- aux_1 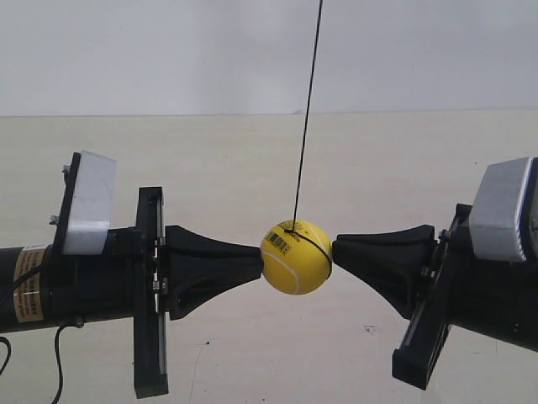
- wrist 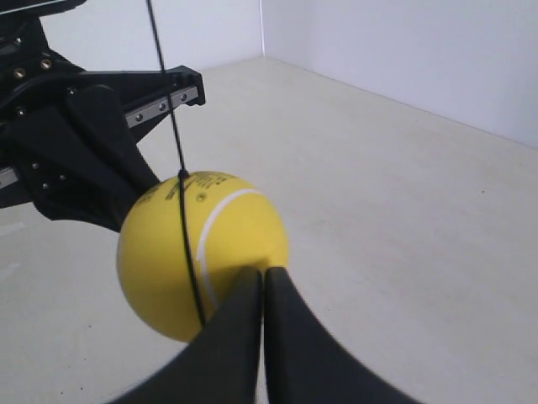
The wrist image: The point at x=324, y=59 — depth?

Roughly 81.5 centimetres

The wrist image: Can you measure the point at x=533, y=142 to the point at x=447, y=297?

Roughly 32.0 centimetres

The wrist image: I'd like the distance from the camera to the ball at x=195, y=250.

Roughly 11.0 centimetres

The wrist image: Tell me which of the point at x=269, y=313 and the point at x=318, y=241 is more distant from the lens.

The point at x=318, y=241

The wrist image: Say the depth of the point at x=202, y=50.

Roughly 87.7 centimetres

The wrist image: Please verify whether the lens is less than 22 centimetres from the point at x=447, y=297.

No

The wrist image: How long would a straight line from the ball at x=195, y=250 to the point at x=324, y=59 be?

Roughly 76.4 centimetres

